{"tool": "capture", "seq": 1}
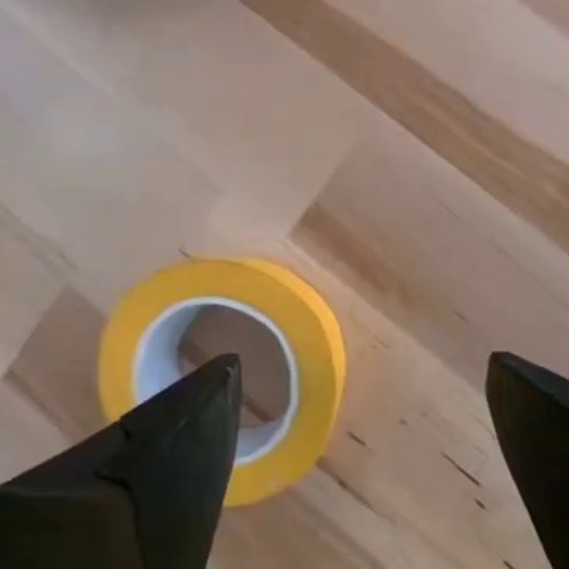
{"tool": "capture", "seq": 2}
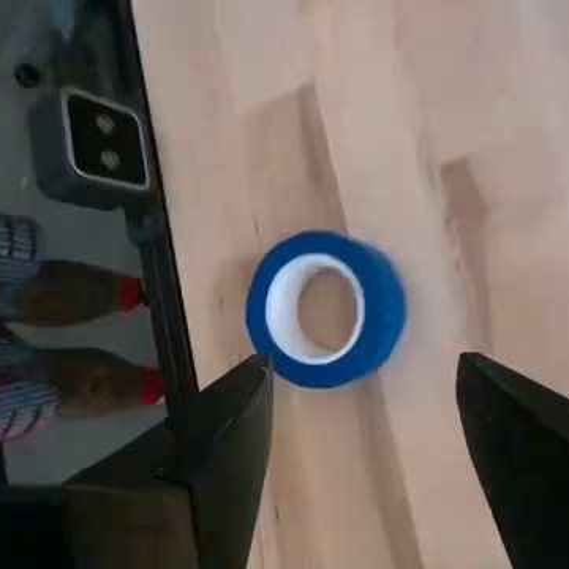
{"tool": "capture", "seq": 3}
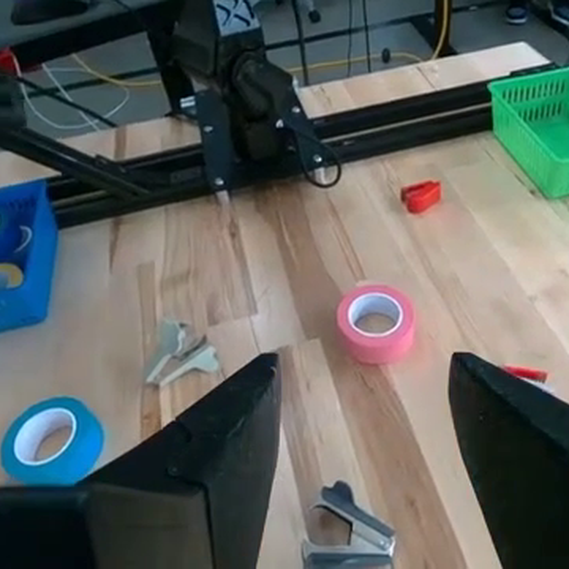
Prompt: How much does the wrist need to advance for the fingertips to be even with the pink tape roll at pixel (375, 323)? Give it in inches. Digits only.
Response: 11.6

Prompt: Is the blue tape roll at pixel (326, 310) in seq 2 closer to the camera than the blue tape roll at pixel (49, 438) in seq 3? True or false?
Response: true

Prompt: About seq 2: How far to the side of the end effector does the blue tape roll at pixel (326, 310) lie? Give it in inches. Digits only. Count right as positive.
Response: -0.4

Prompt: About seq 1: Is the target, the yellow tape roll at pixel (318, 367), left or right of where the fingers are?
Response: left

